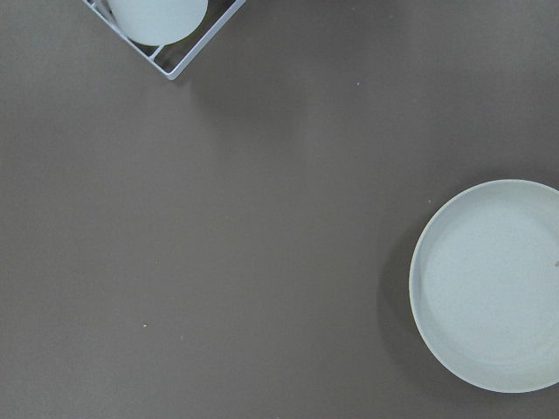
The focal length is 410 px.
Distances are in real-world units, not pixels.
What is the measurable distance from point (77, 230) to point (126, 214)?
0.051m

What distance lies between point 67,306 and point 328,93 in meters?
0.337

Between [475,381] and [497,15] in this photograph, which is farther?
[497,15]

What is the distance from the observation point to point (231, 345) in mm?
402

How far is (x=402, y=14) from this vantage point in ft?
1.373

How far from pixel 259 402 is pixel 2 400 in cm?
25.3

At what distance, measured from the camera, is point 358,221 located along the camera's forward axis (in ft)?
1.345

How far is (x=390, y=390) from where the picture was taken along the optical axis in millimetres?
404

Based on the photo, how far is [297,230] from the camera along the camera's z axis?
408mm

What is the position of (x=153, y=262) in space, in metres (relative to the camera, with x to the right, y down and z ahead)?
(-0.126, 0.050, 0.404)

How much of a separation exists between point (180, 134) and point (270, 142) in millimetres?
91

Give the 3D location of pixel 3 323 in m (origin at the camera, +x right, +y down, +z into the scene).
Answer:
(-0.273, 0.110, 0.399)

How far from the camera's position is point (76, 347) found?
399 millimetres

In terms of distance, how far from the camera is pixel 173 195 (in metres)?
0.407

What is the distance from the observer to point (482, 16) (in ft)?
1.377

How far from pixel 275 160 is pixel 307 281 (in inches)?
4.96

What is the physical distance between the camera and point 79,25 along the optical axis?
412 mm

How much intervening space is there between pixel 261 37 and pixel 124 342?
13.20 inches

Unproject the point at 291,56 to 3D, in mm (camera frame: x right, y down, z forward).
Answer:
(12, -159, 415)
